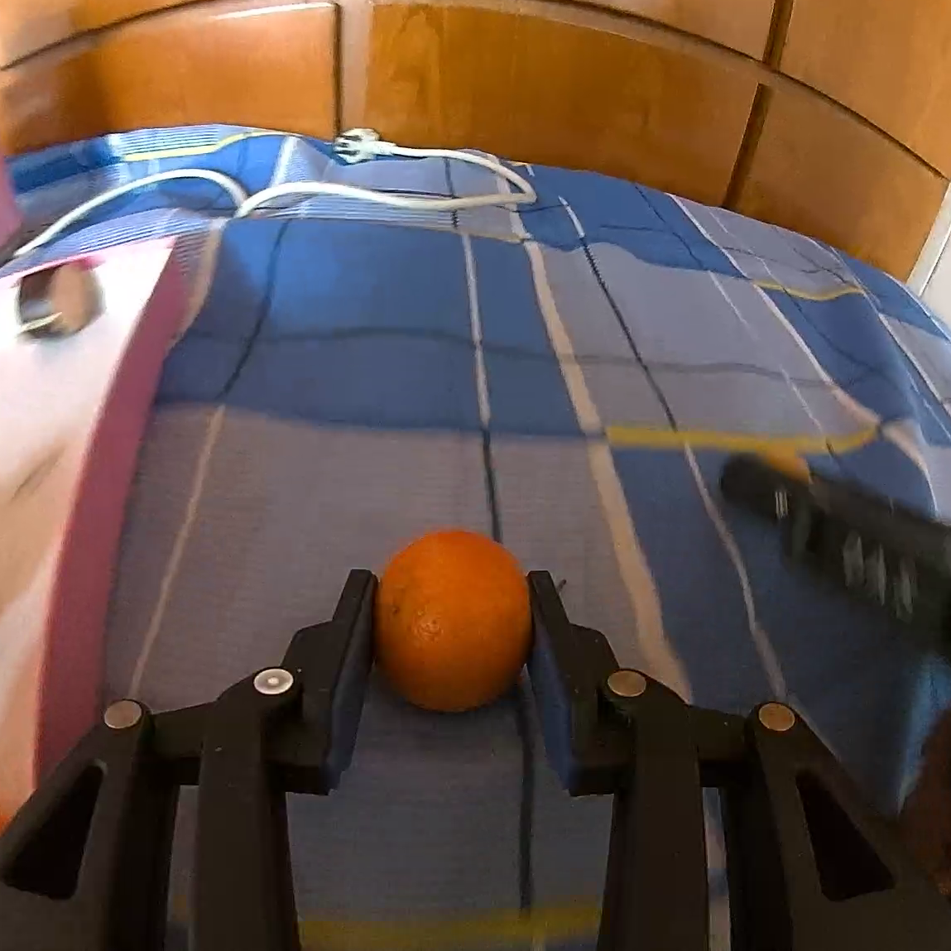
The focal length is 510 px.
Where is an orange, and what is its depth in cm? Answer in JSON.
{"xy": [453, 627], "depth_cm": 9.4}
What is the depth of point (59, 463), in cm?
13.7
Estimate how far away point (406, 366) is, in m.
0.193
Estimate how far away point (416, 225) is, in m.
0.258
